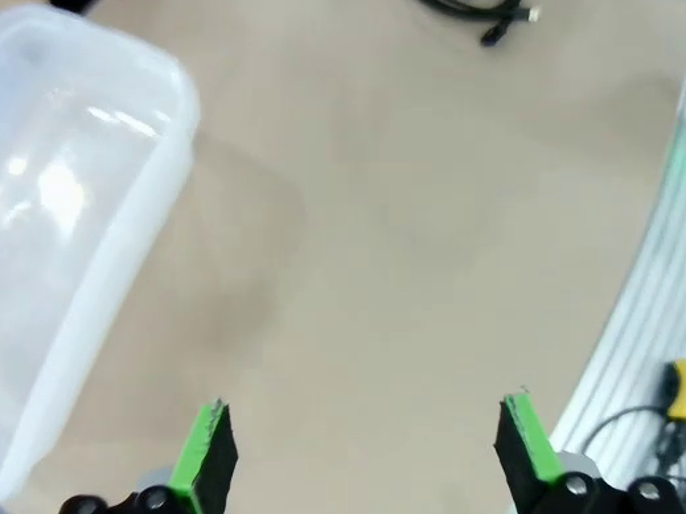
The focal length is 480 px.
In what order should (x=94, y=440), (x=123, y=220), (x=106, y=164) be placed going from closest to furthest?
1. (x=123, y=220)
2. (x=94, y=440)
3. (x=106, y=164)

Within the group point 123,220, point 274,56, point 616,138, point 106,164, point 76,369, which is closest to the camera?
point 123,220

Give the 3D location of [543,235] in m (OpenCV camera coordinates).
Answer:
(0.182, -0.020, 0.410)

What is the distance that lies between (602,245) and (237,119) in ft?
1.17

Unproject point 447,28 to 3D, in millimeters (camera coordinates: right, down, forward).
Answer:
(102, -230, 435)

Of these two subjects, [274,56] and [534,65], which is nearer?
[274,56]

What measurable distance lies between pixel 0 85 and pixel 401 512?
48.8cm

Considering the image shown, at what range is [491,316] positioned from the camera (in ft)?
1.28

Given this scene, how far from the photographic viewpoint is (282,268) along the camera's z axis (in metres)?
0.38

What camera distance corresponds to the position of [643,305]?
1.881ft

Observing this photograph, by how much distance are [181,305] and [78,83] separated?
217mm

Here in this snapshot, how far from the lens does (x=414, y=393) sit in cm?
37.2

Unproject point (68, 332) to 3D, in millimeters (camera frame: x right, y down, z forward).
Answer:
(-158, 41, 242)

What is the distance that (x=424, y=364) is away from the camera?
1.238ft

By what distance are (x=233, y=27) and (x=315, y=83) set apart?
101 mm

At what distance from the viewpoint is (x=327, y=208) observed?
38.9 centimetres

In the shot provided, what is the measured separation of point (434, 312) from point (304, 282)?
10.8 cm

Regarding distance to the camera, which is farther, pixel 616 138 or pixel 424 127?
pixel 616 138

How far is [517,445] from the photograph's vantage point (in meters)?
0.11

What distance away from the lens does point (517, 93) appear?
433 mm

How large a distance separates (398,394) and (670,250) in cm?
51.0

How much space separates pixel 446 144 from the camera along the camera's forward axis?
1.352ft
